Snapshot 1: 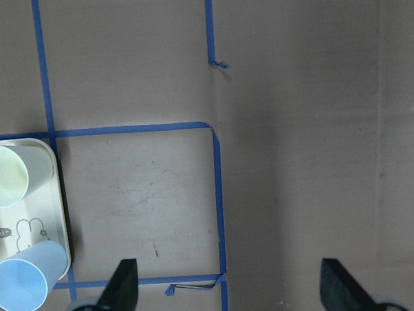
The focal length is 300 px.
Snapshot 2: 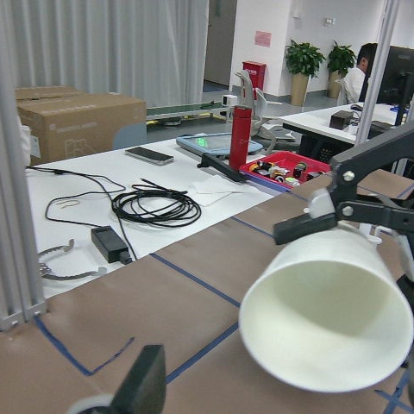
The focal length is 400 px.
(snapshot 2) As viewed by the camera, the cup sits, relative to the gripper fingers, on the right.
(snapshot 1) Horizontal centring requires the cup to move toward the right.
